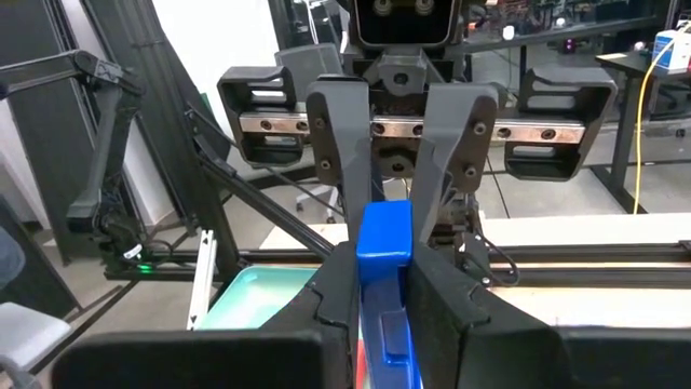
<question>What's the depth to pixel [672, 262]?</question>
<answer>0.48 m</answer>
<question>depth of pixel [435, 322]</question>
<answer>0.07 m</answer>
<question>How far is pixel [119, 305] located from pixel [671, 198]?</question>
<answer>3.41 m</answer>
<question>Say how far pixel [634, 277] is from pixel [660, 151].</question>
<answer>3.07 m</answer>
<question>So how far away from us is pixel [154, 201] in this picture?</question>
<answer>2.87 m</answer>
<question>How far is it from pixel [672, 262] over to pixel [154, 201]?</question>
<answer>3.16 m</answer>
